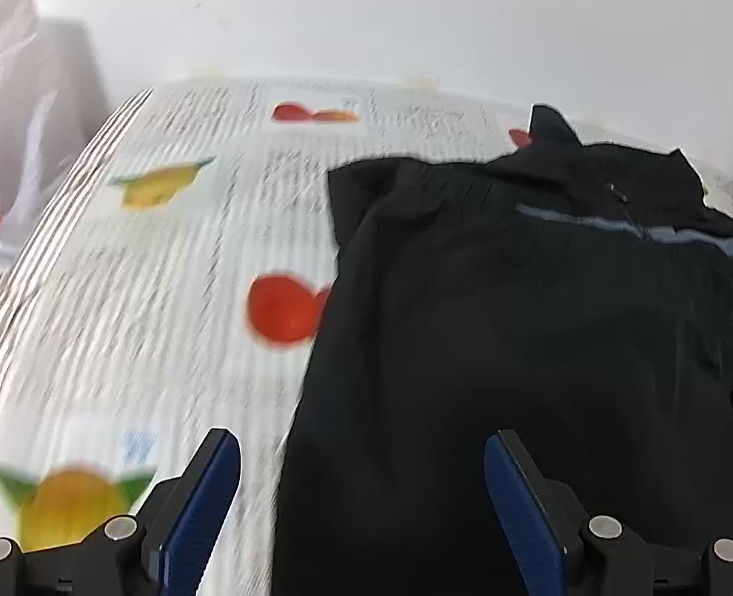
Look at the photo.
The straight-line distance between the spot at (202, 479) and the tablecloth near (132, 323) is 165mm.
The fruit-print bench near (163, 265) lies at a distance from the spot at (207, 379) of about 87mm.
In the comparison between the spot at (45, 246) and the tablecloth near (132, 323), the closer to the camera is the tablecloth near (132, 323).
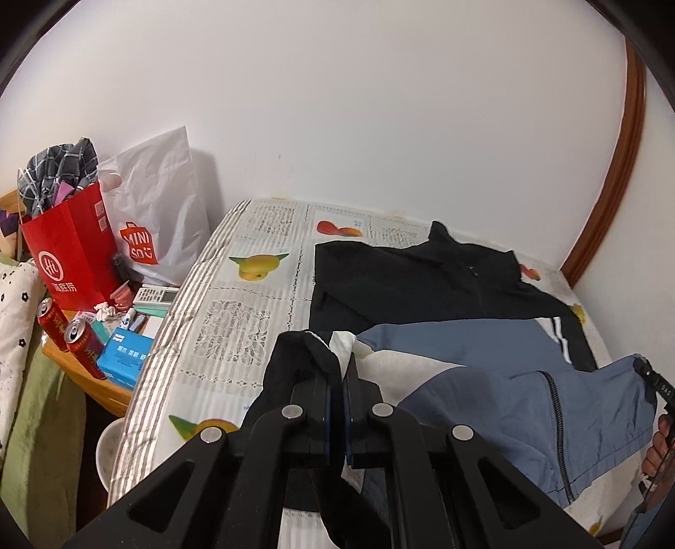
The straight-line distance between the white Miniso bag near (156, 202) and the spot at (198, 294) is 237mm.
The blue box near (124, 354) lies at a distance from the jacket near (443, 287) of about 528mm.
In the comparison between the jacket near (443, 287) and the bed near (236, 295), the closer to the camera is the bed.
